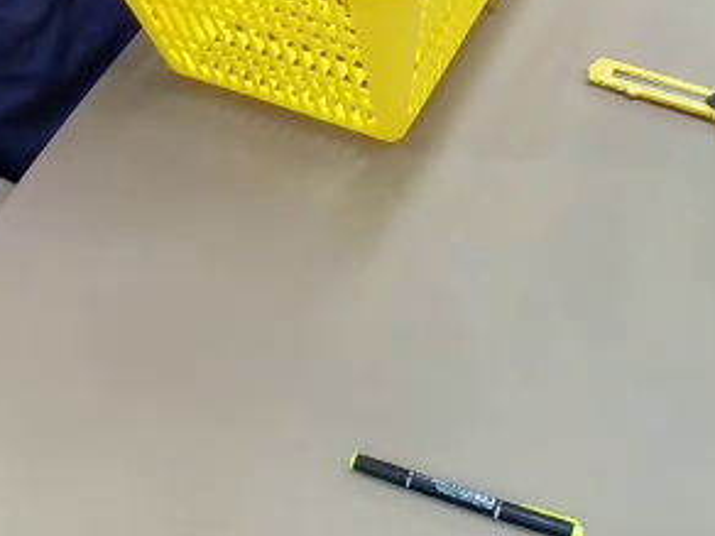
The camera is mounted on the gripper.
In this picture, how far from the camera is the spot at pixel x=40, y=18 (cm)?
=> 65.2 centimetres
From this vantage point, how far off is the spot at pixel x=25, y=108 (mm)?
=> 707 millimetres
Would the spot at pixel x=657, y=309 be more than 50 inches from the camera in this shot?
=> no
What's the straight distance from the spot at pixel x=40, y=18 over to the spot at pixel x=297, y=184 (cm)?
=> 26.2 centimetres
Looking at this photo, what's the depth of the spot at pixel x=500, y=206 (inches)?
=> 22.3 inches
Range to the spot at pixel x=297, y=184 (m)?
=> 0.588 metres
